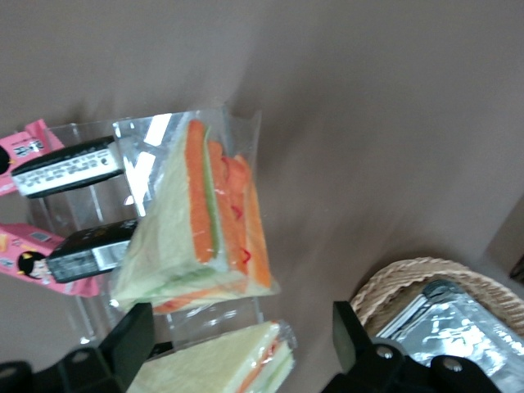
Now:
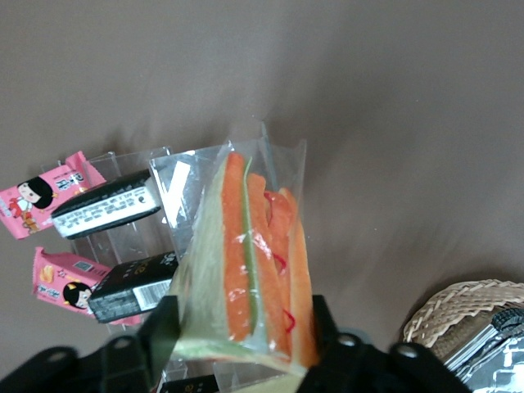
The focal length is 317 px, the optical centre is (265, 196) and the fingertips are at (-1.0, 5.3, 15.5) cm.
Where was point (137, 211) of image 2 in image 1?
[100, 173]
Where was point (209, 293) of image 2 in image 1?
[175, 231]
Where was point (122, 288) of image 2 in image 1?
[81, 249]
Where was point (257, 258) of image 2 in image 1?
[217, 205]
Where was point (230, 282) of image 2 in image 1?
[195, 221]
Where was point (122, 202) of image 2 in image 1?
[84, 163]
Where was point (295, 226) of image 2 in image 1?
[249, 186]
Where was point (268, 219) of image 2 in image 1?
[226, 177]
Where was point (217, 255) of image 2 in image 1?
[182, 201]
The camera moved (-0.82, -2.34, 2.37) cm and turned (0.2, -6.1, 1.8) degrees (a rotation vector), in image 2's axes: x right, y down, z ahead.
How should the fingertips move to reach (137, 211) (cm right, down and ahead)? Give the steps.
Match in image 1: (100, 173)
Lens distortion: small
With the camera's turn undone = (100, 173) rotated by (-0.2, 6.1, -1.8) degrees = (140, 180)
Disparity in y = 180 − 211 = -31 px
Pixels from centre = 180 − 196 = -16 px
Depth = (focal length × move down − pixels from centre × move ahead) / disparity = (317 × (-2.34) − (-16) × 2.37) / (-31) = (-741.78 − (-37.92)) / (-31) = -703.86 / (-31) = 22.7 cm
Right of the camera = (x − centre x) × depth / focal length = (137 − 265) × 22.7 / 317 = -9.2 cm
Down from the camera = (y − centre y) × depth / focal length = (211 − 196) × 22.7 / 317 = 1.1 cm
From the fingertips = (right, down, depth) − fingertips = (-9.2, 1.1, 22.7) − (-1.0, 5.3, 15.5) = (-8.2, -4.2, 7.2) cm
Would the fingertips close on that exact spot? no
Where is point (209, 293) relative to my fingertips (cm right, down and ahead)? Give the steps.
Match in image 1: (175, 231)
Lens distortion: small
With the camera's turn undone = (175, 231) rotated by (-0.2, 6.1, -1.8) degrees = (212, 233)
Disparity in y = 233 − 293 = -60 px
Pixels from centre = 233 − 196 = 37 px
Depth = (focal length × move down − pixels from centre × move ahead) / disparity = (317 × (-2.34) − 37 × 2.37) / (-60) = (-741.78 − 87.69) / (-60) = -829.47 / (-60) = 13.8 cm
Right of the camera = (x − centre x) × depth / focal length = (209 − 265) × 13.8 / 317 = -2.4 cm
Down from the camera = (y − centre y) × depth / focal length = (293 − 196) × 13.8 / 317 = 4.2 cm
From the fingertips = (right, down, depth) − fingertips = (-2.4, 4.2, 13.8) − (-1.0, 5.3, 15.5) = (-1.4, -1.1, -1.7) cm
Would the fingertips close on that exact spot? maybe
